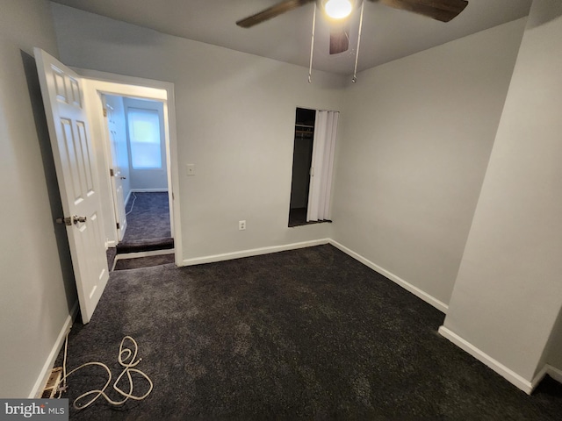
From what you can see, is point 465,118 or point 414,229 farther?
point 414,229

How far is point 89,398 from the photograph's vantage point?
53.1 inches

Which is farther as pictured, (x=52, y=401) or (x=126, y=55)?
(x=126, y=55)

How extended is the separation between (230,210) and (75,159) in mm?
1539

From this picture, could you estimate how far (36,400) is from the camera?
47.2 inches

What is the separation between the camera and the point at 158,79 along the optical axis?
229cm

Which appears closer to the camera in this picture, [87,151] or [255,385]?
[255,385]

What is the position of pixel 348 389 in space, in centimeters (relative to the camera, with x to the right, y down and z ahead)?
(42, 114, 148)

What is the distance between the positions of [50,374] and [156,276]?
3.88 feet

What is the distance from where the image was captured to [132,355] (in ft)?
5.37

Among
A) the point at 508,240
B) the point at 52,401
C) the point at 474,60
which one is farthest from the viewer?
the point at 474,60

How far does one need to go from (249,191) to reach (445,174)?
210cm

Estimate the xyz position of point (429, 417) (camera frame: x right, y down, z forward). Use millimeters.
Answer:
(854, 1192, 1345)

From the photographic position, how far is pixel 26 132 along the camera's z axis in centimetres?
141

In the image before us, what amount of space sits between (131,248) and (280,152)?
242 cm

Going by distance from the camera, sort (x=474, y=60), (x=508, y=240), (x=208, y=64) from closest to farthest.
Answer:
(x=508, y=240) < (x=474, y=60) < (x=208, y=64)

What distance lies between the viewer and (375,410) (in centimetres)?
137

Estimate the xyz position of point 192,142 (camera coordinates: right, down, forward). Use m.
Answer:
(-0.96, -0.74, 2.54)

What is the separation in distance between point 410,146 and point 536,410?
2.17 metres

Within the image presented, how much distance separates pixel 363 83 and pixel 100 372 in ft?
12.2

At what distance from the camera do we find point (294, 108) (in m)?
2.98

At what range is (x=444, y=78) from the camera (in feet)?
6.97

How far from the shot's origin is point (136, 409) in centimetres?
131
